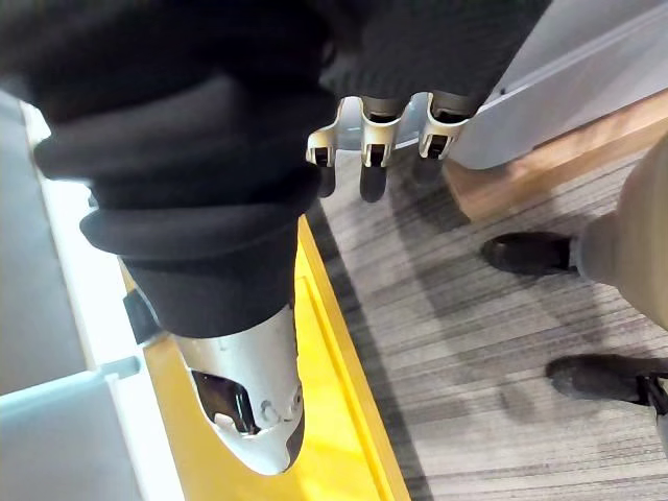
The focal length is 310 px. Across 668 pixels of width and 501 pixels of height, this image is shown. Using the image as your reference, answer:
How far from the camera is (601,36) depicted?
0.553 ft

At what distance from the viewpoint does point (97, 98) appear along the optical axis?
4.4cm

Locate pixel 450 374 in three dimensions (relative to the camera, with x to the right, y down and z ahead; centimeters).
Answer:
(23.4, 21.3, 59.5)

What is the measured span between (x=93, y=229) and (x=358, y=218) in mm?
631

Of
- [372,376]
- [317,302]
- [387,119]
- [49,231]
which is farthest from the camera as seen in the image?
[49,231]

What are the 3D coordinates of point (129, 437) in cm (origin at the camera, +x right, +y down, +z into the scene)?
(-57.0, 51.5, 91.6)

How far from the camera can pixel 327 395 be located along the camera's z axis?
45.9 centimetres

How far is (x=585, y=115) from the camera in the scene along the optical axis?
306mm

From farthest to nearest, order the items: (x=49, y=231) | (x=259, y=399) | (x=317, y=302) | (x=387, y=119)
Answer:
(x=49, y=231), (x=317, y=302), (x=387, y=119), (x=259, y=399)

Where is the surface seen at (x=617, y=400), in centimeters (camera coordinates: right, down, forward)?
(44.2, 21.1, 47.2)

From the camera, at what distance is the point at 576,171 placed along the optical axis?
45.6 centimetres

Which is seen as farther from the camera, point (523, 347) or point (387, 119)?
point (523, 347)

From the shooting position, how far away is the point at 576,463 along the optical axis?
1.672 ft

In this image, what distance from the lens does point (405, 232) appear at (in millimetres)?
624

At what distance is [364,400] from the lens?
49.7cm

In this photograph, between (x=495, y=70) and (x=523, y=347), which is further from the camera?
(x=523, y=347)

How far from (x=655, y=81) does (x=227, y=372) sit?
421 millimetres

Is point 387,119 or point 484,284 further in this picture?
point 484,284

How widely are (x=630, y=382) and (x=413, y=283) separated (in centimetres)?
34.8

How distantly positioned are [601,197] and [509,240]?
0.447ft

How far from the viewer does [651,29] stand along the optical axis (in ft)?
0.571

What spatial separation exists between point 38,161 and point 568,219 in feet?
2.045

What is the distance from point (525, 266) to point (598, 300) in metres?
0.112
